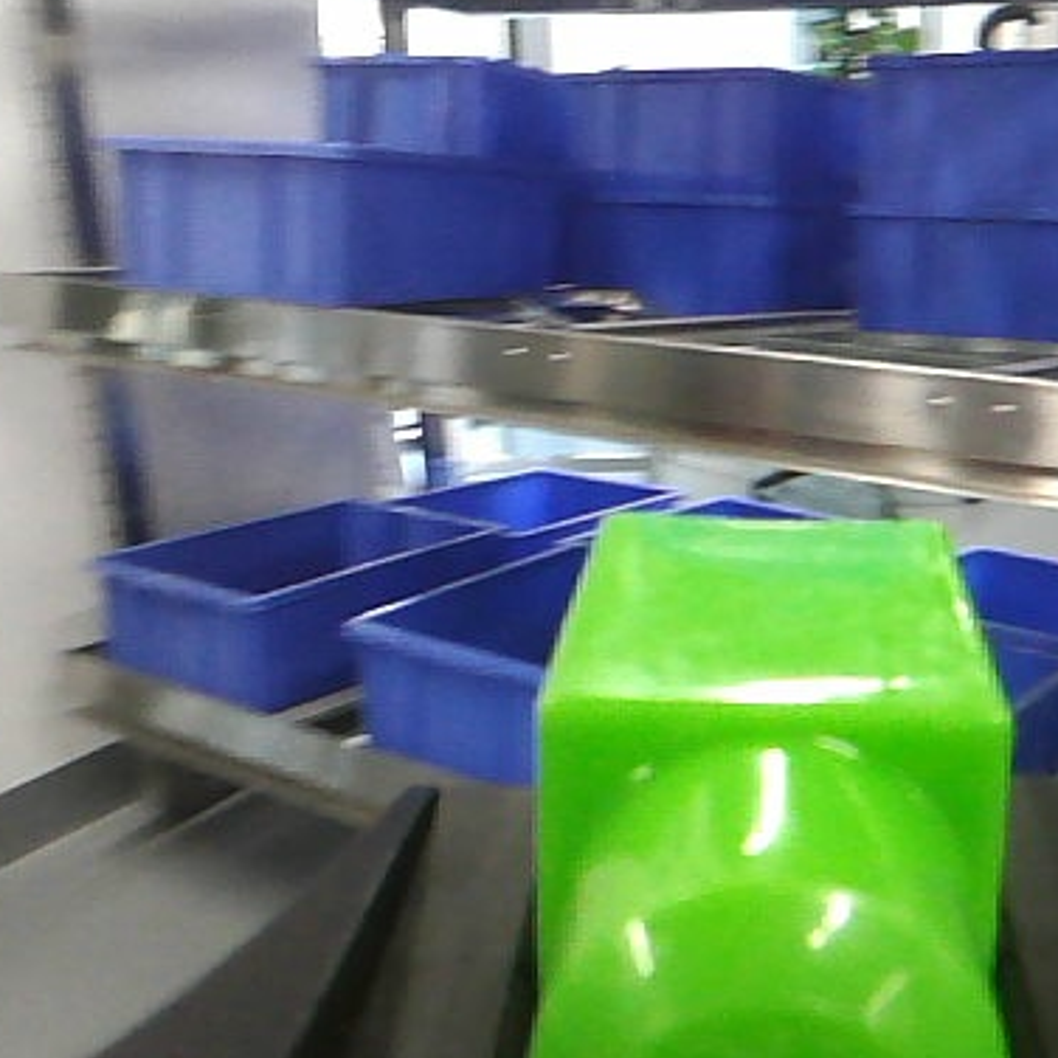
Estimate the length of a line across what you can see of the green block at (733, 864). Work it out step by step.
Physical span ≈ 3.2 cm
Edges: (536, 862), (1003, 869)
Apparent span = √((1003 - 536)² + (869 - 862)²) = 467 px
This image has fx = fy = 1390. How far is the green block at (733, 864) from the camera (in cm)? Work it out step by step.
Depth = focal length × physical span / apparent span = 1390 × 3.2 / 467 = 9.5 cm
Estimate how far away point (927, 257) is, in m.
1.674
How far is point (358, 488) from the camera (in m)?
2.470
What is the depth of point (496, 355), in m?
1.399
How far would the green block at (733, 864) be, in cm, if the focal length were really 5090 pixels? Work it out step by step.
Depth = focal length × physical span / apparent span = 5090 × 3.2 / 467 = 34.9 cm
